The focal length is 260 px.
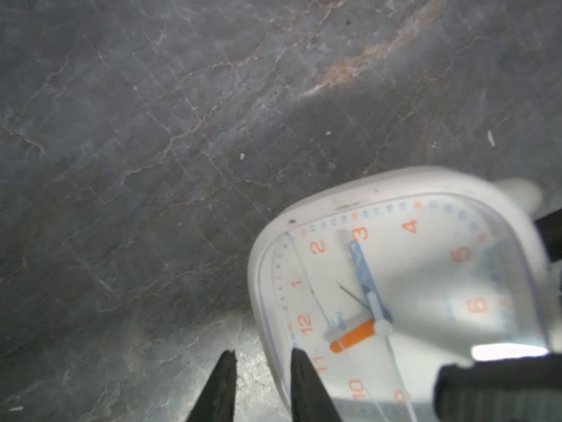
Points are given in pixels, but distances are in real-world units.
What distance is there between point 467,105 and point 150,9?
0.174 metres

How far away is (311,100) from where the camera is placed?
136 mm

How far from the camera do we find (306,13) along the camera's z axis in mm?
135

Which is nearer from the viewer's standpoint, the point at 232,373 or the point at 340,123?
the point at 232,373

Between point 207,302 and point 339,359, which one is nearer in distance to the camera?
point 339,359

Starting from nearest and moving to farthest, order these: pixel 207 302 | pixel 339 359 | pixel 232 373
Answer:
pixel 232 373 → pixel 339 359 → pixel 207 302

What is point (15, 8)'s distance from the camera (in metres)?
0.108

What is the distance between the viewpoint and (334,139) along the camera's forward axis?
0.457 ft

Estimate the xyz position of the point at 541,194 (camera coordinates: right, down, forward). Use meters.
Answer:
(0.155, -0.009, 0.166)

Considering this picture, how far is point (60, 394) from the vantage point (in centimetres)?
11.5

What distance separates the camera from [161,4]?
0.396 ft

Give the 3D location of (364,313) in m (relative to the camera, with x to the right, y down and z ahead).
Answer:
(0.031, 0.036, 0.100)

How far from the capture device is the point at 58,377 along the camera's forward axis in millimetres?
114

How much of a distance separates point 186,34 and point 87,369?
0.513 ft

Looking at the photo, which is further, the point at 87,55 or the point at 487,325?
the point at 87,55

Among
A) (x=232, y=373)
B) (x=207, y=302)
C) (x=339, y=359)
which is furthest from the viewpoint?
(x=207, y=302)

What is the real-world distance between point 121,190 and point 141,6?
0.268 feet

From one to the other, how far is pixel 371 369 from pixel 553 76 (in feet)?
0.638

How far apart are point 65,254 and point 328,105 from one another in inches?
5.69

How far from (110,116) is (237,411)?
149mm

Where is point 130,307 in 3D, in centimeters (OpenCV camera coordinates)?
(-7.2, 4.3, 12.0)

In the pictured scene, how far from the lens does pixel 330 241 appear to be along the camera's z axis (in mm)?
98

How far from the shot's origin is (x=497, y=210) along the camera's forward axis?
3.26 inches
